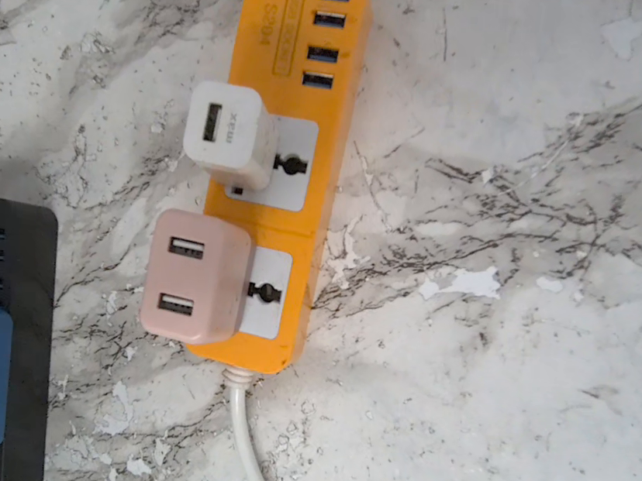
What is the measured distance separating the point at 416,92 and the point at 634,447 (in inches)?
6.58

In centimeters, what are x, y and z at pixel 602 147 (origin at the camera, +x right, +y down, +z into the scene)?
(11.3, -3.3, 23.6)

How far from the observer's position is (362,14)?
221 mm

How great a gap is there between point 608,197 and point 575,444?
0.097 meters

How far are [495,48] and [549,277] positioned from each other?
0.306 feet

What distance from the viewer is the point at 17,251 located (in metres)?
0.229

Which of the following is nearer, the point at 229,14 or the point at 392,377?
the point at 392,377

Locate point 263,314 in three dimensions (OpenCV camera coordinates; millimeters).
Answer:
(-24, 29, 210)

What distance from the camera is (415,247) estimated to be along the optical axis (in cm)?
23.9

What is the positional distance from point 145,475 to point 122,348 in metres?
0.061

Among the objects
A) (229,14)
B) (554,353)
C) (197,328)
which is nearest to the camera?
(197,328)

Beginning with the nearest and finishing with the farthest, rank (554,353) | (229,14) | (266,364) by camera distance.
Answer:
1. (266,364)
2. (554,353)
3. (229,14)

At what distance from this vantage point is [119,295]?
0.824 feet

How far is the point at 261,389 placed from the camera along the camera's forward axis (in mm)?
240

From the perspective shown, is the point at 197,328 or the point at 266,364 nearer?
the point at 197,328

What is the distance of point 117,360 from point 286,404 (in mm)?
89

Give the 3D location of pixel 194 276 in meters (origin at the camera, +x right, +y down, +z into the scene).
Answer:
(-0.043, 0.012, 0.170)

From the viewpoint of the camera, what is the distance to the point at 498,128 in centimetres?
24.0

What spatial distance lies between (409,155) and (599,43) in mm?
83

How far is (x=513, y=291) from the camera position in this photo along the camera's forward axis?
0.767ft

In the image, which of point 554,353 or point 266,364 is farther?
point 554,353

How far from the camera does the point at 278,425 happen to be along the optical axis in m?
0.238

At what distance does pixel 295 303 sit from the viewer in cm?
21.0
